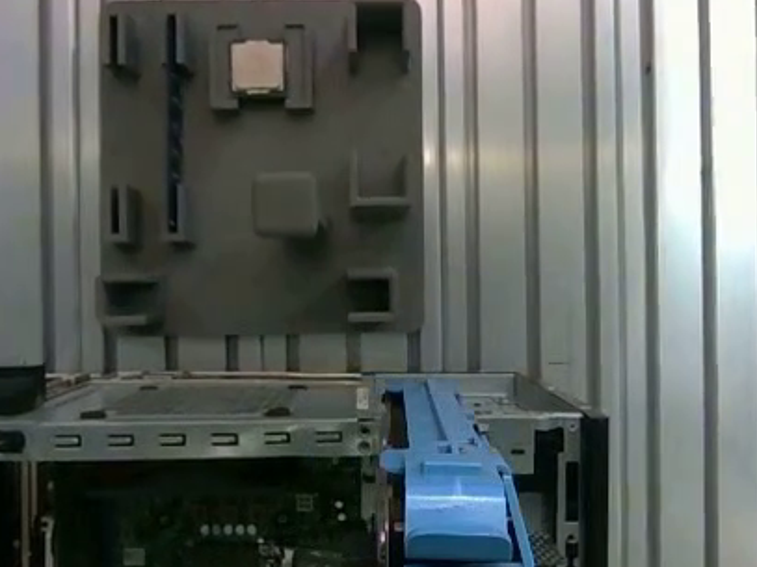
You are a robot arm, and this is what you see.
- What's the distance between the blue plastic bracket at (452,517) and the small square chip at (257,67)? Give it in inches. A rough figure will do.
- ~16 inches
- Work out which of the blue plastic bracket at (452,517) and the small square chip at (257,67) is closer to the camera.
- the blue plastic bracket
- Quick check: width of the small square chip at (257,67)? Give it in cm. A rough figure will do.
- ~3 centimetres
